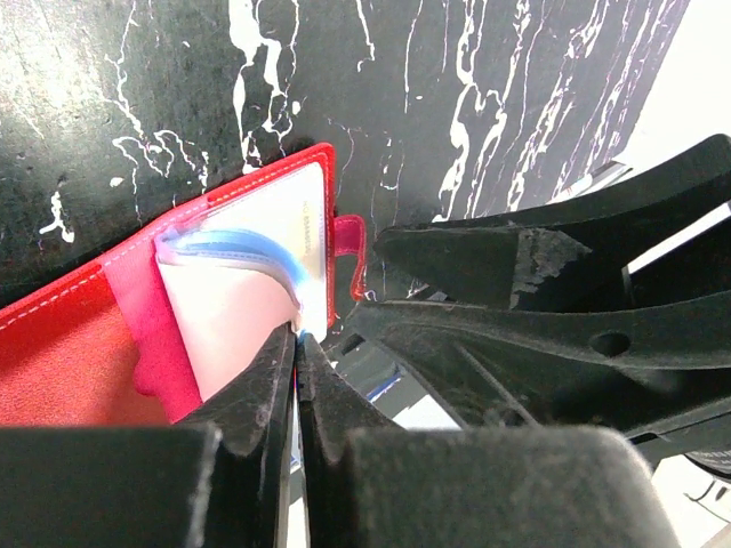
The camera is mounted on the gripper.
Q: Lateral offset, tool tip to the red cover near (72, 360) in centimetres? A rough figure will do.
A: left: 7
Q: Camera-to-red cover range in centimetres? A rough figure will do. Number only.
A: 15
